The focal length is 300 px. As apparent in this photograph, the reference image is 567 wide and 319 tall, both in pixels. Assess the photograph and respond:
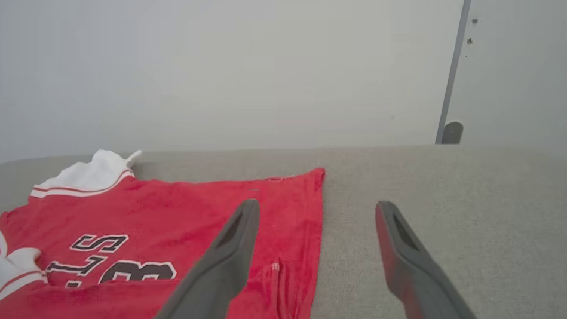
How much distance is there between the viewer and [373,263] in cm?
27.5

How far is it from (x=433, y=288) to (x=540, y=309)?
0.837 ft

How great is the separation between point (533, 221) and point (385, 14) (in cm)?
40.2

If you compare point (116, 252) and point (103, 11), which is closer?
point (116, 252)

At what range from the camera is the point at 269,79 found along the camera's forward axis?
620 mm

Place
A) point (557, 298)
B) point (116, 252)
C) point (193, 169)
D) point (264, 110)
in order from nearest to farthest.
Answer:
point (557, 298) → point (116, 252) → point (193, 169) → point (264, 110)

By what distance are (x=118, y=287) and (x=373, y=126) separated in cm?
53.8

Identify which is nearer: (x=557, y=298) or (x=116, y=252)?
(x=557, y=298)

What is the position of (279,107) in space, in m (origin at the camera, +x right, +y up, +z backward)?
(-0.007, 0.113, -0.653)

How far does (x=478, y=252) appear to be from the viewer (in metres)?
0.27

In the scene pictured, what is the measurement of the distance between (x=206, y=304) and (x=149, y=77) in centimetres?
68.0

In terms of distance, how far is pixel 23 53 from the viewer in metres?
0.68

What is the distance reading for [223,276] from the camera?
3.04 inches

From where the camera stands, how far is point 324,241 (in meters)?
0.30

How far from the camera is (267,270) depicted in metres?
0.28

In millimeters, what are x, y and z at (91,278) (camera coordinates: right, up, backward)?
(-200, -124, -316)

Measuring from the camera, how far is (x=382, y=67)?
56.5 cm

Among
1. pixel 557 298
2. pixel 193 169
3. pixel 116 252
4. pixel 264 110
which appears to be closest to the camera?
pixel 557 298

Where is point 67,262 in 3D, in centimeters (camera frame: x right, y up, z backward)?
(-24.1, -11.6, -34.2)

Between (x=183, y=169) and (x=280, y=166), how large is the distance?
0.15 metres

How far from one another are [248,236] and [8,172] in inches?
27.21

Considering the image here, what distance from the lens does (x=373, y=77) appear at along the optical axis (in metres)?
0.58
